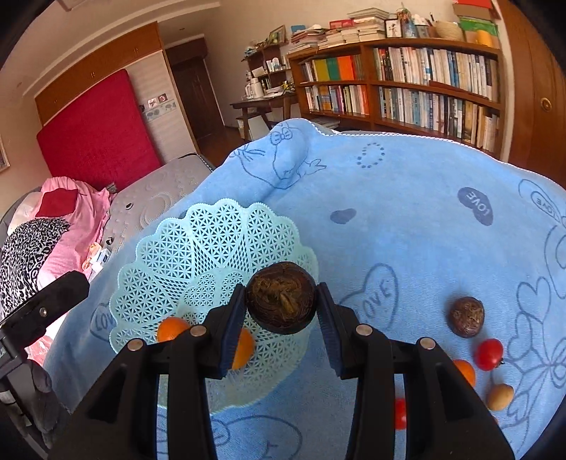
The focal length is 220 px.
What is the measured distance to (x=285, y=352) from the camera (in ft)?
0.47

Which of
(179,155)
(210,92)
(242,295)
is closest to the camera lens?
(242,295)

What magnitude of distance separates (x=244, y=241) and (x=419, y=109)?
1249mm

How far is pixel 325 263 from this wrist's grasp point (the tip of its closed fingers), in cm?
11.0

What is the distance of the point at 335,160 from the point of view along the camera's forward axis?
38.3 centimetres

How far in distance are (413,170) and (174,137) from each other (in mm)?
3589

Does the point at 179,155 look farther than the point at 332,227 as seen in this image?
Yes

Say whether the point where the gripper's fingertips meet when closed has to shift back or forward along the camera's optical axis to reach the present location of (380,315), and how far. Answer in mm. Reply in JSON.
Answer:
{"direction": "forward", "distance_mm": 45}

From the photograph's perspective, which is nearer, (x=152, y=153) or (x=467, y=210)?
(x=467, y=210)

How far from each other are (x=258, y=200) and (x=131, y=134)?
10.411 ft

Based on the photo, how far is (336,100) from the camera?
141.6cm

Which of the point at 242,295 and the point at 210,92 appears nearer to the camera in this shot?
the point at 242,295

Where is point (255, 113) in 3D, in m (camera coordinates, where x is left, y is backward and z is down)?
(0.356, -2.718, -1.673)

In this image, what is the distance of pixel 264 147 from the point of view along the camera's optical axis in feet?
1.10

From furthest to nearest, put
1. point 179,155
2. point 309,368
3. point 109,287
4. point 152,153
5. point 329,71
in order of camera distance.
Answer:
point 179,155 > point 152,153 > point 329,71 > point 109,287 > point 309,368

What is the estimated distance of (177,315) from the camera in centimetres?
21.5

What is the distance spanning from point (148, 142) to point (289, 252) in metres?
3.28

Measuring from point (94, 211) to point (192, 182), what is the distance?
1.03 meters

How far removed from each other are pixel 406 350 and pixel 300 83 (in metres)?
2.04

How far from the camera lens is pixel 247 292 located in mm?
117

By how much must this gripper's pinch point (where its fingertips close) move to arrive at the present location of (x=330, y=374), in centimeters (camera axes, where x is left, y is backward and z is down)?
(-3.9, -1.9, 8.0)

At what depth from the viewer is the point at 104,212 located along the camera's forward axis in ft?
5.12

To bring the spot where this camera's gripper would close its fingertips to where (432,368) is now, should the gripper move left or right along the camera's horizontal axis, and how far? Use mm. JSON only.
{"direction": "right", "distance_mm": 50}

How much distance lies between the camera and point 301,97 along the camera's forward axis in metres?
1.67

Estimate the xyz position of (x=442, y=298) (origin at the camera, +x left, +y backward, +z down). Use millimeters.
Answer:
(-157, -163, 64)

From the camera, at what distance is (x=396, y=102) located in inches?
39.11

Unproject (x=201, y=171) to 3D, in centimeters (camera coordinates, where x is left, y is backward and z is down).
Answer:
(65.0, -163.4, -49.7)
